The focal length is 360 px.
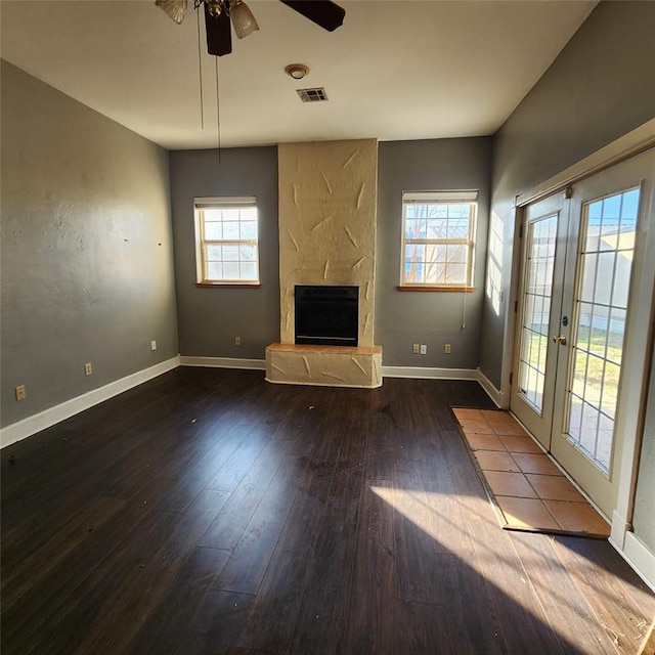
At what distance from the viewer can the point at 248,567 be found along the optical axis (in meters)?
1.65

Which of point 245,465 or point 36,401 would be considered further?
point 36,401

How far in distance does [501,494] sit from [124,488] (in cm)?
232

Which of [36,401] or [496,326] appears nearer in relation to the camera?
[36,401]

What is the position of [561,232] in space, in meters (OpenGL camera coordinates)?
(1.64, 0.67, -2.56)

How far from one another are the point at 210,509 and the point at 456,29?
3260 millimetres

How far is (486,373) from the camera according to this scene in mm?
4168

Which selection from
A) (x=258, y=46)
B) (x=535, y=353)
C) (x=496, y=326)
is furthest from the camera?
(x=496, y=326)

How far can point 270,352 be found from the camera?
4383 mm

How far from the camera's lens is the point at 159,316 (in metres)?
4.65

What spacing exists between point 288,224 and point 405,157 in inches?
64.1

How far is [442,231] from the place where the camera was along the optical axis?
14.5ft

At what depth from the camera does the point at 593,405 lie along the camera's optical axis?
2154 mm

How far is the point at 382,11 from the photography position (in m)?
2.12

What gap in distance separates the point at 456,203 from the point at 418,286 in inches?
42.3

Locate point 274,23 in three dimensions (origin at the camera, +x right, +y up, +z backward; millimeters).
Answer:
(-322, 1857, -2219)

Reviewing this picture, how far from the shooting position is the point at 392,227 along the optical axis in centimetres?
447

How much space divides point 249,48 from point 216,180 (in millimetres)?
2451

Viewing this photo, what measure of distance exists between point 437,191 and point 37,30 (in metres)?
3.75

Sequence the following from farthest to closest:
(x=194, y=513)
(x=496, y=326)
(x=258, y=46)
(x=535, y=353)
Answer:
(x=496, y=326) → (x=535, y=353) → (x=258, y=46) → (x=194, y=513)

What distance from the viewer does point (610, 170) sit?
6.49 feet

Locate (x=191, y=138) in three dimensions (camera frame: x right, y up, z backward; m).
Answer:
(-1.60, 2.22, -4.28)

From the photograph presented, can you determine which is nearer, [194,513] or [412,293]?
[194,513]
